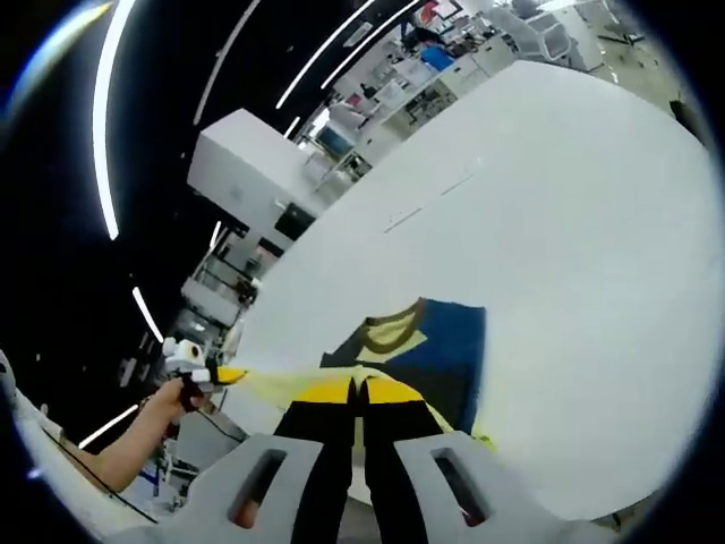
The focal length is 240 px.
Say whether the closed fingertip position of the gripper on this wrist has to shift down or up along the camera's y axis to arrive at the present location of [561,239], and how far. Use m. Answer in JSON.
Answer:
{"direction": "up", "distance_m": 0.096}

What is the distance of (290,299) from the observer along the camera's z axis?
3.076 feet

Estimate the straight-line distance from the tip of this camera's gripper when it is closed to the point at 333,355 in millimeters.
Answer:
357

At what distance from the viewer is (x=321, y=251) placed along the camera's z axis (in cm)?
97.1

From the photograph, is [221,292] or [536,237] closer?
[536,237]

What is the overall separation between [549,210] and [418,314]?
0.251 metres

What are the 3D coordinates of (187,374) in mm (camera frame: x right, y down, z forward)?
(-302, 180, 318)

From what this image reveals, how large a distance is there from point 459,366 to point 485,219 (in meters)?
0.239

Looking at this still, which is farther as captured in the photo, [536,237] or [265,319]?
[265,319]

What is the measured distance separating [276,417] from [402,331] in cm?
42.4

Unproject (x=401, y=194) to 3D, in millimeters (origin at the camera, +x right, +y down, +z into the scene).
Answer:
(126, -227, 659)

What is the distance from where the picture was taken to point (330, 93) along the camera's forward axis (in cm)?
610.6

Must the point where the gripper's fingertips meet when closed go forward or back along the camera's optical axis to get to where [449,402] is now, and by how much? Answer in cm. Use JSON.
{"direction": "forward", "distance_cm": 9.4}

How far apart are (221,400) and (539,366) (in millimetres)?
1436

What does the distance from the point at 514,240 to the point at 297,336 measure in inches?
24.34

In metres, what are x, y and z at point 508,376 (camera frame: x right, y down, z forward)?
(0.156, 0.108, 0.196)

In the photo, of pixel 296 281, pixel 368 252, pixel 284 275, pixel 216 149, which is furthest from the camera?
pixel 216 149

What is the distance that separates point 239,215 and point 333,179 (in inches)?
60.86

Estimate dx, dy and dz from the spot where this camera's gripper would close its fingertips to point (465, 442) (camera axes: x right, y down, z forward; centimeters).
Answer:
(2.3, -0.1, -7.1)

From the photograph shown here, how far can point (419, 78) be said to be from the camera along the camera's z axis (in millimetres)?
1663

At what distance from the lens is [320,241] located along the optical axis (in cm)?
106.2

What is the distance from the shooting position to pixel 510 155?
35.8cm

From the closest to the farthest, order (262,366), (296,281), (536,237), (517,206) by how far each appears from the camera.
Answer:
(536,237), (517,206), (262,366), (296,281)

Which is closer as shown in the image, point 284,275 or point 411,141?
point 411,141

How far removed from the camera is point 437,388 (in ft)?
0.808

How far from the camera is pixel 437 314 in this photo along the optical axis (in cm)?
31.7

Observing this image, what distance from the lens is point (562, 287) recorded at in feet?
0.625
